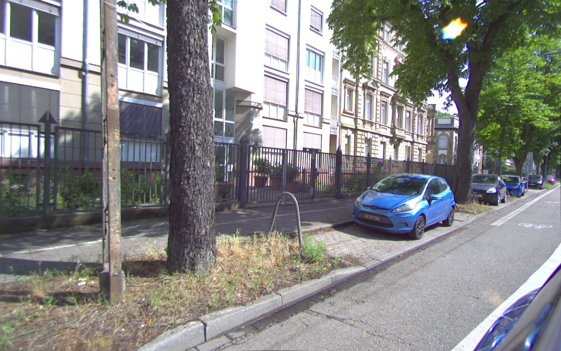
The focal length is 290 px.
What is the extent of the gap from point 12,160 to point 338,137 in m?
19.3

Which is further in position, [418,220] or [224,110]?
[224,110]

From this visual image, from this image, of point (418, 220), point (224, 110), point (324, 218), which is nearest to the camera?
point (418, 220)

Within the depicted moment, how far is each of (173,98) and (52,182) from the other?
25.2ft

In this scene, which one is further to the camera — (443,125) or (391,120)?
(443,125)

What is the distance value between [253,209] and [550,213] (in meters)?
11.4

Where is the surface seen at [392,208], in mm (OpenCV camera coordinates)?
(2664, 816, 6662)

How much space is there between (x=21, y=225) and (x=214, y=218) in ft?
12.4

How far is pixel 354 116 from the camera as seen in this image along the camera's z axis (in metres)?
24.6

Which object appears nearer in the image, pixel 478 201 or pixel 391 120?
pixel 478 201

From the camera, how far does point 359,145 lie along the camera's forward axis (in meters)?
24.9

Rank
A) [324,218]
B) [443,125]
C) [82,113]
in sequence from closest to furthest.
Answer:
[324,218]
[82,113]
[443,125]

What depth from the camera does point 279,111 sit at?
18.7 m

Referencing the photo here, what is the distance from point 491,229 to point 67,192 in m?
10.8

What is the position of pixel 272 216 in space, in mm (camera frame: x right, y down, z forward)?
(-128, 1156, 7970)

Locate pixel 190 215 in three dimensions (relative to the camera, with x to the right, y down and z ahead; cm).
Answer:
(-229, 111, 765)

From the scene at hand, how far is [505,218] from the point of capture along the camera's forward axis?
32.7 feet

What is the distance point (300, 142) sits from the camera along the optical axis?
1991 cm

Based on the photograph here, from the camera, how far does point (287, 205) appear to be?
10.0m

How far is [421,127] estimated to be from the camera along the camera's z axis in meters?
35.2

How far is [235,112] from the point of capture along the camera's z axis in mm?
16725

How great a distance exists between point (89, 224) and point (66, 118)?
21.8 feet

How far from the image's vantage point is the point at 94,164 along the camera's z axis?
11405 mm
